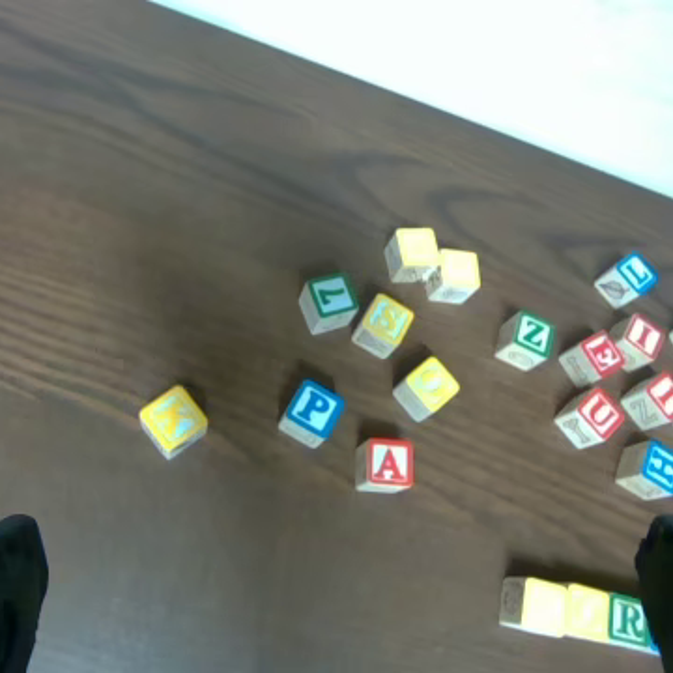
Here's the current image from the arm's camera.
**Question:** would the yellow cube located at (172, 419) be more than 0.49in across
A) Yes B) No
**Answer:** A

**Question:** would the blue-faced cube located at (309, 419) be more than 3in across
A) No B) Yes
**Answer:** A

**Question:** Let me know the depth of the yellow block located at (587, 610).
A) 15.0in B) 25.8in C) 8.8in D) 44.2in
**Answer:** A

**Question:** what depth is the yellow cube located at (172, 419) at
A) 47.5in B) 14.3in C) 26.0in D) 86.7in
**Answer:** B

